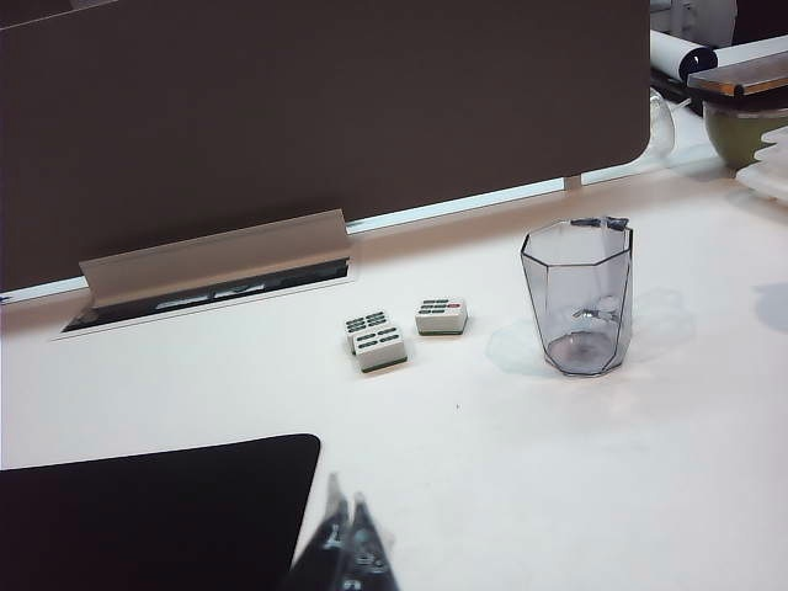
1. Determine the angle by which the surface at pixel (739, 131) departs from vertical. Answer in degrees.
approximately 17°
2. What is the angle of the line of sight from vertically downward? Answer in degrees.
approximately 62°
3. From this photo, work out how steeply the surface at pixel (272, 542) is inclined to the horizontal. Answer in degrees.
approximately 0°
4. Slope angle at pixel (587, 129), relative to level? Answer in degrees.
approximately 86°
